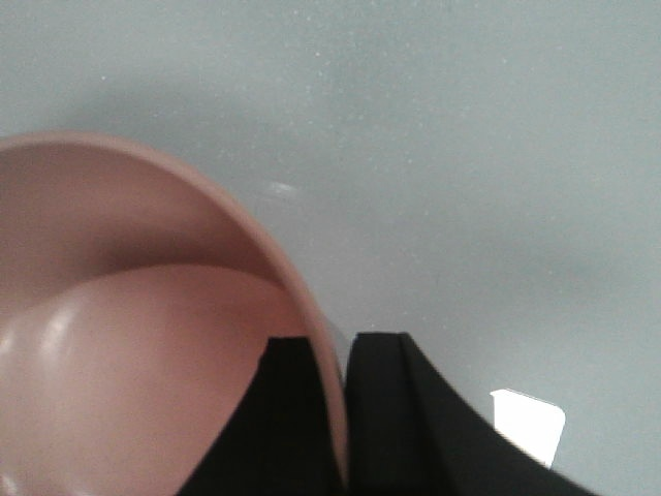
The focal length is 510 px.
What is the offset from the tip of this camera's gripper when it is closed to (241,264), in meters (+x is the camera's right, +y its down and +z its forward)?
(-0.028, -0.024, 0.031)

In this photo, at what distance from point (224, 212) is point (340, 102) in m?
0.056

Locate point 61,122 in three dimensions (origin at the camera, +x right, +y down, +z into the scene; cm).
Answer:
(-9.3, -4.0, 17.9)

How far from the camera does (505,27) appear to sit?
0.157 m

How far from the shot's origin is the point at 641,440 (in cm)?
15.1

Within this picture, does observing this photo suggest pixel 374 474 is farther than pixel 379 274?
No

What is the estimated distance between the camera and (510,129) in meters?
0.157

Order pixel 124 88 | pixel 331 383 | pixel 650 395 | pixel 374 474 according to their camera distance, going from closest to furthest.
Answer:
pixel 374 474
pixel 331 383
pixel 650 395
pixel 124 88

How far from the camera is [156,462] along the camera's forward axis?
0.152m

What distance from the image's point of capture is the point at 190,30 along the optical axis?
172mm

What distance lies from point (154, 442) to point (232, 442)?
0.089 metres

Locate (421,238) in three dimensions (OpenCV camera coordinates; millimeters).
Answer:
(30, 1, 162)

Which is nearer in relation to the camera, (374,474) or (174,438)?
(374,474)

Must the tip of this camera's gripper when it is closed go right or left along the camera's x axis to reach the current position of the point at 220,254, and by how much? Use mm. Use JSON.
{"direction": "left", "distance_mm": 34}

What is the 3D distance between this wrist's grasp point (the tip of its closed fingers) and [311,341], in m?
0.010

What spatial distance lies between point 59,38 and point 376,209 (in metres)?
0.127

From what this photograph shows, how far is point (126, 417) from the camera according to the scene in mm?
154

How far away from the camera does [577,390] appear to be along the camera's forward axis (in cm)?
15.4

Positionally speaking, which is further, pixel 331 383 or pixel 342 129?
pixel 342 129

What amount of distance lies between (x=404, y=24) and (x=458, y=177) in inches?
2.03

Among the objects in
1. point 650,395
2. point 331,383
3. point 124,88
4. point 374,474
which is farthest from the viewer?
point 124,88

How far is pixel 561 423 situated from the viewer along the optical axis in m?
0.154

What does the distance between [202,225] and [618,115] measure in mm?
125

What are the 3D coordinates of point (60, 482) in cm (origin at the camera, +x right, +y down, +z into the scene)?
(-7.8, 7.2, 15.0)

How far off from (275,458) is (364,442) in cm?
1.4

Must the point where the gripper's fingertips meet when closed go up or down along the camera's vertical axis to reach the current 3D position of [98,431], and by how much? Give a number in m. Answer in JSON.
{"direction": "down", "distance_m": 0.027}

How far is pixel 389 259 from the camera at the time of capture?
0.163 metres
